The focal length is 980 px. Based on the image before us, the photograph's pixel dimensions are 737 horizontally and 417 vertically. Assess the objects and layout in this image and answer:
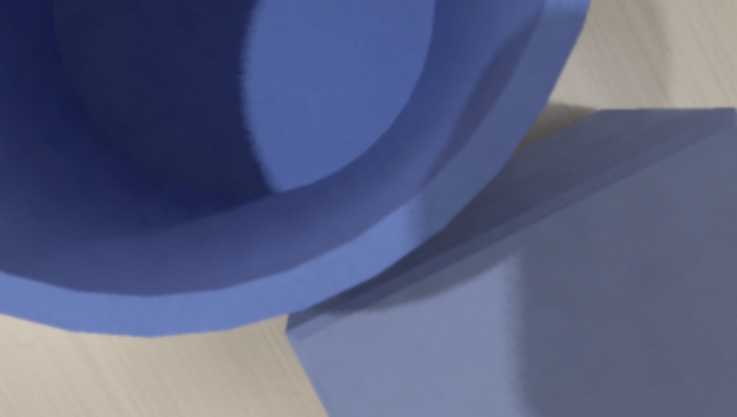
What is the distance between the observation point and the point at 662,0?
0.159 meters

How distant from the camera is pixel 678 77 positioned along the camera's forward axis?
16.0 centimetres

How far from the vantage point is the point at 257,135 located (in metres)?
0.154

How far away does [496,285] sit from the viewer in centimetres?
10.7

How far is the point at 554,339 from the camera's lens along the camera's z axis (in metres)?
0.108
